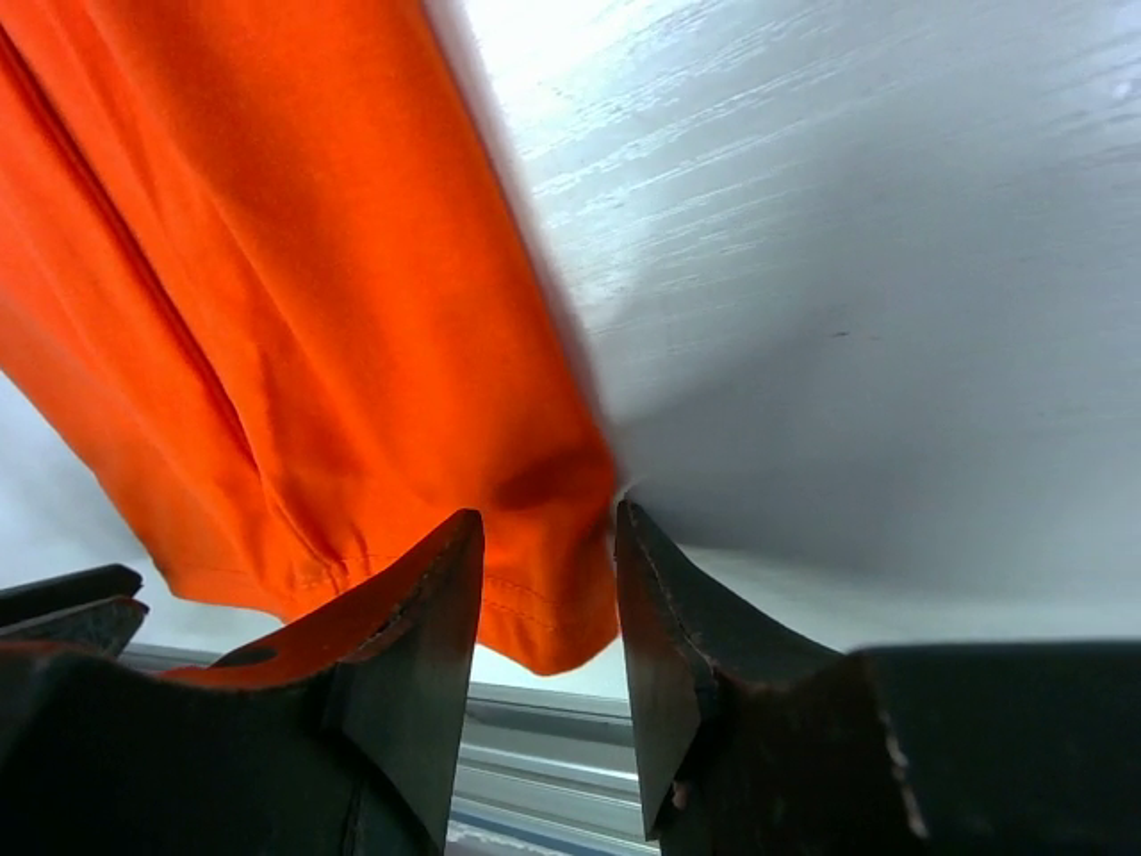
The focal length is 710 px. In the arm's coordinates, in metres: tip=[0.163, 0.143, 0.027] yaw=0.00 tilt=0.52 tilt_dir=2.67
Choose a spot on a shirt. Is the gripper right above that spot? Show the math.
Shirt: at (357, 321)
Where the gripper would land: (549, 524)
Error right in the picture ≈ -0.039 m
Error up in the picture ≈ 0.041 m
Picture right, in the arm's axes = (cos(yaw), sin(yaw)) = (cos(0.00), sin(0.00)) = (1.000, 0.000)
Picture up, in the arm's axes = (-sin(yaw), cos(yaw)) = (0.000, 1.000)
Move = error right × picture right + error up × picture up = -0.039 × (1.000, 0.000) + 0.041 × (0.000, 1.000) = (-0.039, 0.041) m
New position = tip + move = (0.163, 0.143) + (-0.039, 0.041) = (0.124, 0.184) m
Distance to move = √((-0.039)² + 0.041²) = 0.057 m
Lined up (within 0.02 m)? 0.057 ≥ 0.02, so no
